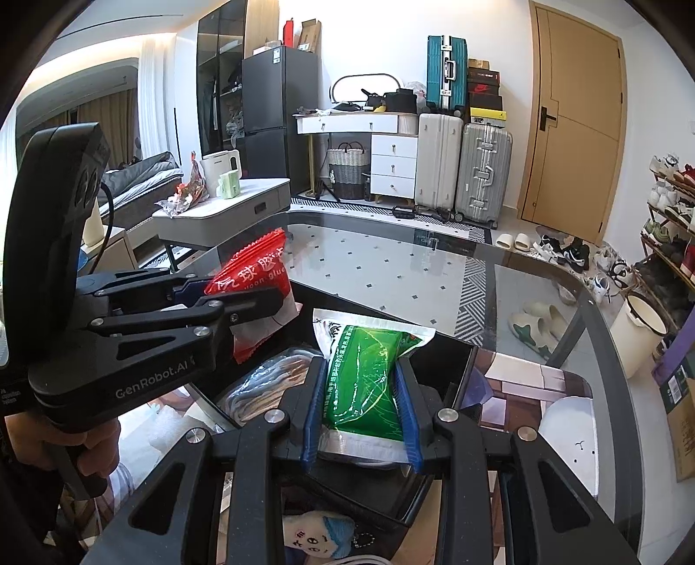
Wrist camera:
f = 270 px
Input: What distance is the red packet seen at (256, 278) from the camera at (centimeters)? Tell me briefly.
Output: The estimated depth of the red packet seen at (256, 278) from the camera is 14.7 centimeters.
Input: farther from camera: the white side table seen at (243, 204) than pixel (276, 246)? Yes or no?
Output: yes
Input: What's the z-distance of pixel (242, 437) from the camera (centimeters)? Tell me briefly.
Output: Along the camera's viewing axis, pixel (242, 437) is 6.6 centimeters out.
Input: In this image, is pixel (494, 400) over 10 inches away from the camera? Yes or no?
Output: no
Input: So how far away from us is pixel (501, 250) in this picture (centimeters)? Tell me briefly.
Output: Pixel (501, 250) sits 45.9 centimeters from the camera.
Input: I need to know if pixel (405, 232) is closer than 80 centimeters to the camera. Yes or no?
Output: yes
